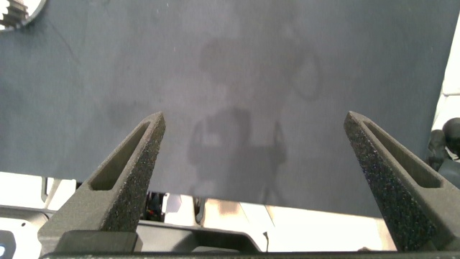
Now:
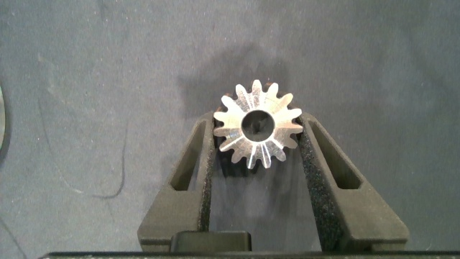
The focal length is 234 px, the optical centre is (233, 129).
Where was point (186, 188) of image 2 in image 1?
on the gripper
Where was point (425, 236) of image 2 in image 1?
out of view
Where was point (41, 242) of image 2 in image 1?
[76, 39]
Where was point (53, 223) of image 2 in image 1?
[80, 26]
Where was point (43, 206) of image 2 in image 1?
[73, 17]
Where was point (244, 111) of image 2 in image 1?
out of view
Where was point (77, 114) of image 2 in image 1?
out of view
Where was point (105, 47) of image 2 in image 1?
out of view
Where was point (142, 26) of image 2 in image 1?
out of view
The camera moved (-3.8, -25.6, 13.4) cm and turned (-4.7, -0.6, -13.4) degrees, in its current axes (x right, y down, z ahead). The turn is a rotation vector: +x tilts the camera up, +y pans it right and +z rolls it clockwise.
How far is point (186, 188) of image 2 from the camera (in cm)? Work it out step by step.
Same point in image 1: it moves with the camera, so can't triangulate
Estimated depth ≈ 8.7 cm
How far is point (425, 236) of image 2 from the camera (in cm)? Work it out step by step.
Same point in image 1: out of view, so can't triangulate
Estimated depth ≈ 14.9 cm
